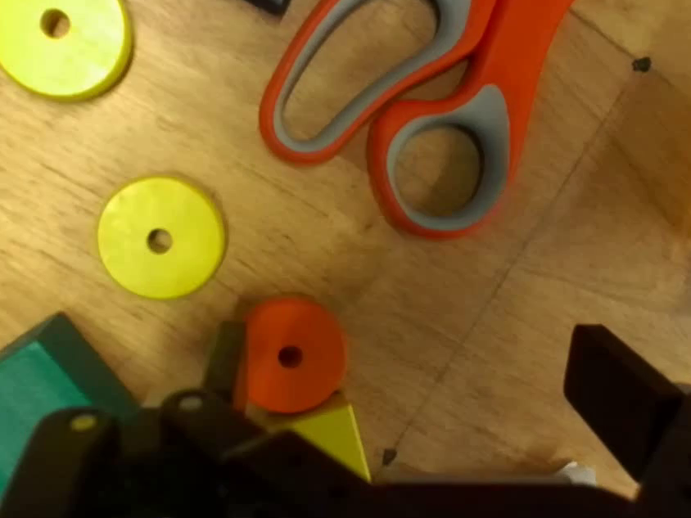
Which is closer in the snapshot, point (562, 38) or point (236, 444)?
point (236, 444)

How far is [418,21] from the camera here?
0.602 ft

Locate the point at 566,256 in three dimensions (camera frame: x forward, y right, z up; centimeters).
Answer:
(20.9, 7.4, 0.1)

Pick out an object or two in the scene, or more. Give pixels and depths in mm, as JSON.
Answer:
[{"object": "bottom green block", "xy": [9, 410], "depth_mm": 152}, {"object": "yellow block", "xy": [336, 436], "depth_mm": 192}, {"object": "orange disc", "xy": [295, 328], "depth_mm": 183}]

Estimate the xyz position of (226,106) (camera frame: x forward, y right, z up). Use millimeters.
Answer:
(177, -36, 45)

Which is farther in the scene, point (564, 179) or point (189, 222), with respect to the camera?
point (564, 179)

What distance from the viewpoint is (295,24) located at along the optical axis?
17.6cm

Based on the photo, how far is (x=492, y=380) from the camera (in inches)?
8.35

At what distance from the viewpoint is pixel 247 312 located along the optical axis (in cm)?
18.9

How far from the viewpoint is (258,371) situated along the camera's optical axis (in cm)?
18.3

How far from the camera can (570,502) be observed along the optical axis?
0.311ft

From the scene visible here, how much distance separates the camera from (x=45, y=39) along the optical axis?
0.154 meters

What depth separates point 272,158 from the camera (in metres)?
0.182

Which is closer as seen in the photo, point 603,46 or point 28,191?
point 28,191

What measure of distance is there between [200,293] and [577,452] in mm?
148

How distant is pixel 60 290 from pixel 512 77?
0.149 m

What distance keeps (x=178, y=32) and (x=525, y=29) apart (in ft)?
0.328

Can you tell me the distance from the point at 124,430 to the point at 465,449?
13.8cm
